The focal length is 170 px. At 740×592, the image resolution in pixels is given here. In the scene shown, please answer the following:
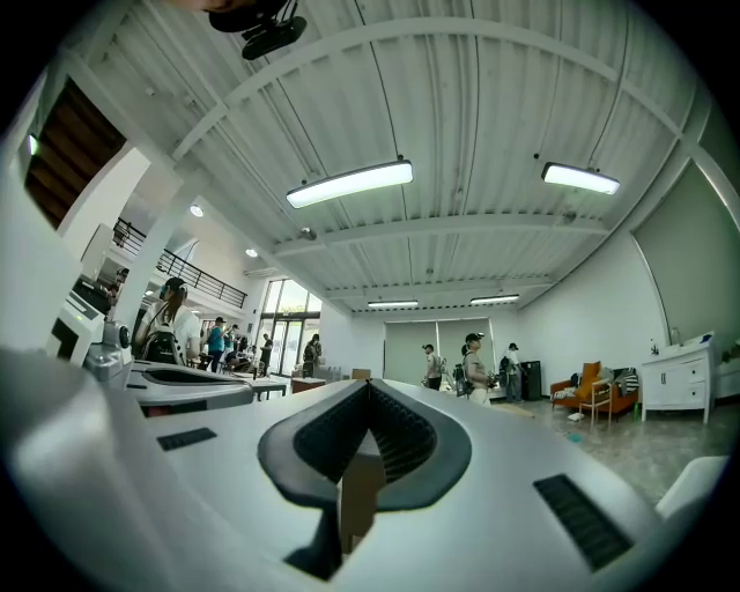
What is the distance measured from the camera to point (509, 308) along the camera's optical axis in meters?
4.80

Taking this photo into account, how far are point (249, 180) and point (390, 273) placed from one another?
2.86 metres

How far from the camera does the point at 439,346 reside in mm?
5126

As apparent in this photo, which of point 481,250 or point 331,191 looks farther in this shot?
point 481,250

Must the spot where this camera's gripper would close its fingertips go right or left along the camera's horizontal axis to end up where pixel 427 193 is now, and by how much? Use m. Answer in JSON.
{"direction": "right", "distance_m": 0.658}

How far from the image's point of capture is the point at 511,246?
8.011 ft

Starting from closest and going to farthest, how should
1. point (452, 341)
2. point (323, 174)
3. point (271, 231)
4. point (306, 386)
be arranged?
1. point (323, 174)
2. point (271, 231)
3. point (306, 386)
4. point (452, 341)

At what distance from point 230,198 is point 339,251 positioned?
1840 millimetres

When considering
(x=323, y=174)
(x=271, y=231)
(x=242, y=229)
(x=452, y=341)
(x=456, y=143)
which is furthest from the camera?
(x=452, y=341)

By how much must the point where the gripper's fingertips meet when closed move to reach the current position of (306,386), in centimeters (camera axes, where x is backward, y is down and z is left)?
(-288.5, 169.5, 118.6)

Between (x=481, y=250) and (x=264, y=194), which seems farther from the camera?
(x=481, y=250)

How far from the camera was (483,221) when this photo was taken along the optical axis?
1.88 meters

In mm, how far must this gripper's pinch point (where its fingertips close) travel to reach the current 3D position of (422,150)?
1920

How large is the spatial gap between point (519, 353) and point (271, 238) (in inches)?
281.98

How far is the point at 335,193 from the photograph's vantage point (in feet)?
4.86

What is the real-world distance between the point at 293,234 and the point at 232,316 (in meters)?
6.58

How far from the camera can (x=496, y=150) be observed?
45.78 inches

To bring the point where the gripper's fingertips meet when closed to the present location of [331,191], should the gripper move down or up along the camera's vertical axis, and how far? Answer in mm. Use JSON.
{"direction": "up", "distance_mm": 1008}

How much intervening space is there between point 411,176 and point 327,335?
5301mm

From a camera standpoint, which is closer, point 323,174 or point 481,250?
point 323,174

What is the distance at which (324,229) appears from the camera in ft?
7.95

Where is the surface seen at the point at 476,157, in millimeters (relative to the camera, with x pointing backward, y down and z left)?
(-1285, -1334, -1041)

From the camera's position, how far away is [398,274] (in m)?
3.60

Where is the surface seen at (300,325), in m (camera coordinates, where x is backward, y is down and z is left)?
(-5.806, 1.074, 2.434)

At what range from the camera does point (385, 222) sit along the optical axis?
223.4 cm

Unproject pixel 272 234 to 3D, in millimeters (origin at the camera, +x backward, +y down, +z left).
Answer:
(-2532, -979, 1577)

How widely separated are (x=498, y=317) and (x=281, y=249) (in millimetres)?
6151
